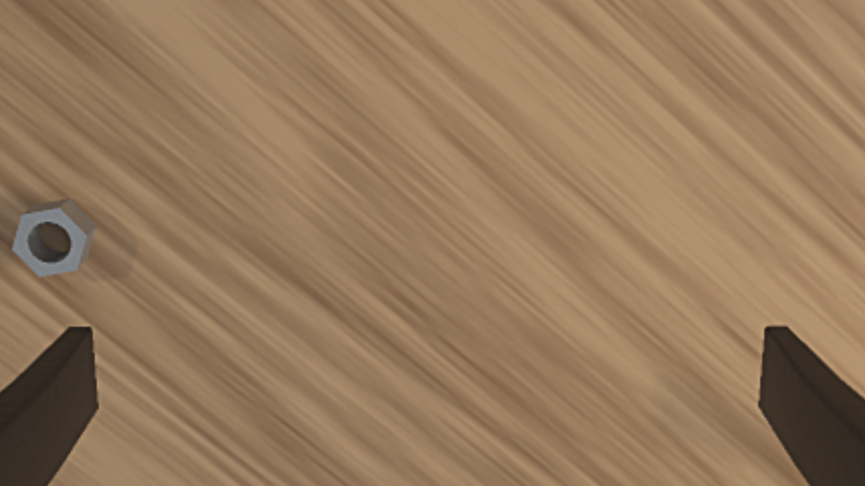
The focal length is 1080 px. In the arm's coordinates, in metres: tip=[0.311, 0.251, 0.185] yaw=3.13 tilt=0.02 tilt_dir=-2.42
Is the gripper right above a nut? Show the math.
Nut: at (45, 255)
Spot straight below the gripper: (426, 204)
Offset right in the picture ~ -0.093 m
Offset up in the picture ~ -0.012 m
Picture right, in the arm's axes = (cos(yaw), sin(yaw)) = (cos(3.13), sin(3.13)) = (-1.000, 0.012)
Picture up, in the arm's axes = (-sin(yaw), cos(yaw)) = (-0.012, -1.000)
Move = offset right * picture right + offset up * picture up = -0.093 * (-1.000, 0.012) + (-0.012) * (-0.012, -1.000) = (0.093, 0.011) m
Target = tip + move = (0.311, 0.251) + (0.093, 0.011) = (0.404, 0.262) m
Distance to move = sqrt(0.093**2 + 0.011**2) = 0.094 m
Lined up (within 0.02 m)? 0.094 >= 0.02, so no
